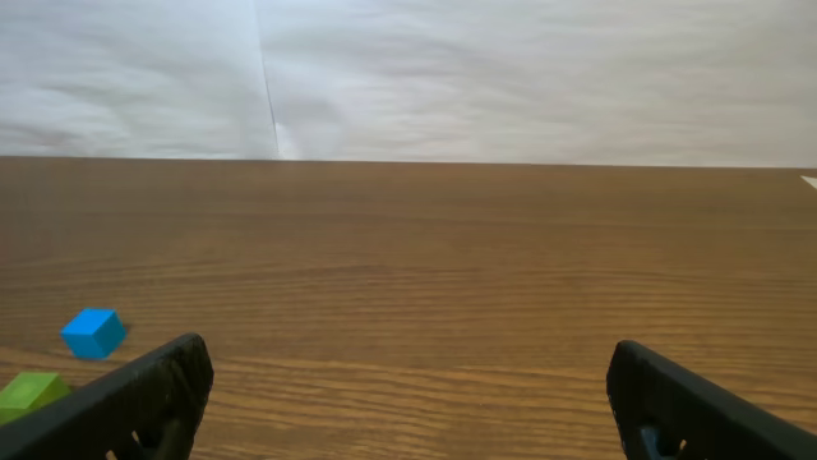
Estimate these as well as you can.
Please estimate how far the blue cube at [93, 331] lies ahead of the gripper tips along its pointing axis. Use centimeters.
16.2 cm ahead.
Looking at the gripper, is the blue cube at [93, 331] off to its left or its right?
Going by the photo, left.
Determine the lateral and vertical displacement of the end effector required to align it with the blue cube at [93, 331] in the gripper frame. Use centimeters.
You'd move 23.8 cm left and 13.8 cm down.
